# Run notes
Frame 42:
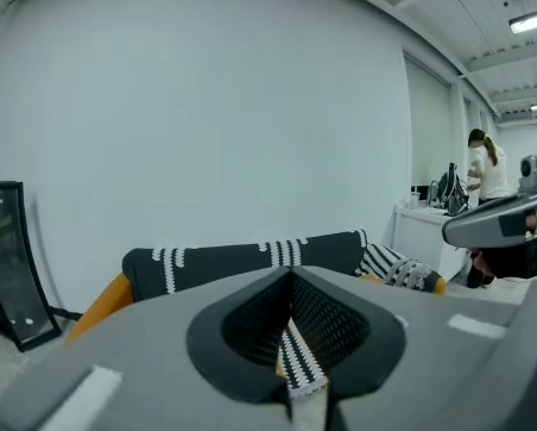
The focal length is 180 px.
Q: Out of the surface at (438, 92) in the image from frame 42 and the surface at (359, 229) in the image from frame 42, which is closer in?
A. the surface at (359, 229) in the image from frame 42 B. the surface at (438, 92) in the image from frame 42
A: A. the surface at (359, 229) in the image from frame 42
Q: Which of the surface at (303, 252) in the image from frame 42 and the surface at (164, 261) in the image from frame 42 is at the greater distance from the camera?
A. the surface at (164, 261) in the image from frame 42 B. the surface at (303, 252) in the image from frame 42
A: B. the surface at (303, 252) in the image from frame 42
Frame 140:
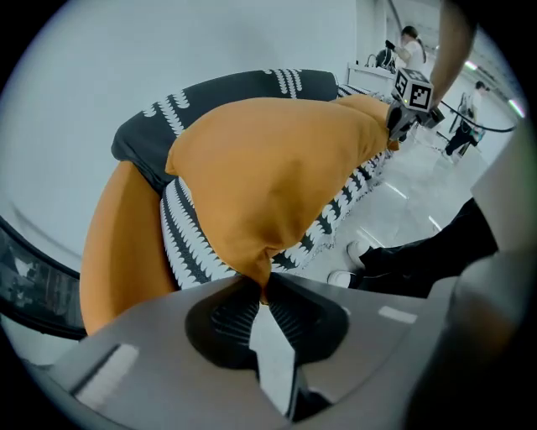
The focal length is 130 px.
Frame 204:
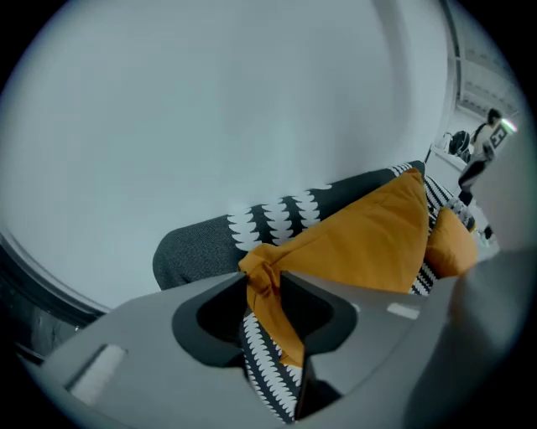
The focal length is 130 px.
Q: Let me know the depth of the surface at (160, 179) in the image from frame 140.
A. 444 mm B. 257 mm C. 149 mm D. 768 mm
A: A. 444 mm
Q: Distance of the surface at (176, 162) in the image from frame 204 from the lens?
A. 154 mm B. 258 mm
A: A. 154 mm
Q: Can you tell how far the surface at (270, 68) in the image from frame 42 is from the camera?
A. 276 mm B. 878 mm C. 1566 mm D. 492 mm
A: B. 878 mm
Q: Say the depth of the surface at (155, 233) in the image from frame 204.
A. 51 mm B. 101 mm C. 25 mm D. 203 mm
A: D. 203 mm
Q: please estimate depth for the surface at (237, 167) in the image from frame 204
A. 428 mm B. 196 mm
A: B. 196 mm
